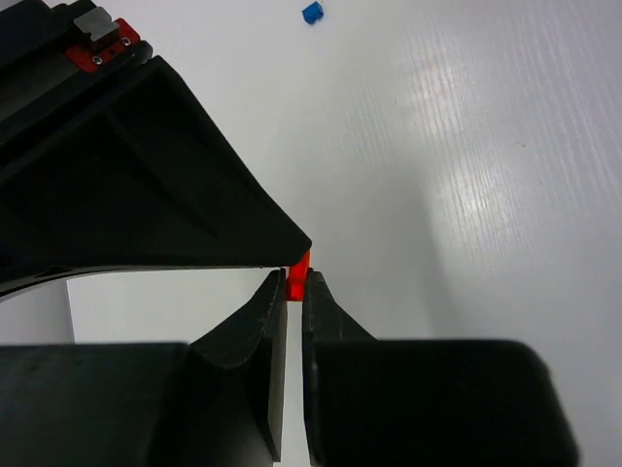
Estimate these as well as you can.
Pixel (130, 15): how much farther than pixel (307, 111)? Tell me briefly.
Answer:
134 millimetres farther.
Pixel (428, 31): how much farther than pixel (545, 405)? Tell me briefly.
Answer:
250 millimetres farther.
Pixel (359, 45): how much farther than pixel (593, 415)? Tell me briefly.
Answer:
84 millimetres farther.
How much distance separates the camera from pixel (419, 120)? Tell me briefly.
Answer:
The depth is 282 millimetres.
Estimate the true distance between pixel (419, 120) and pixel (593, 415). Tell me briefly.
Answer:
I get 220 millimetres.
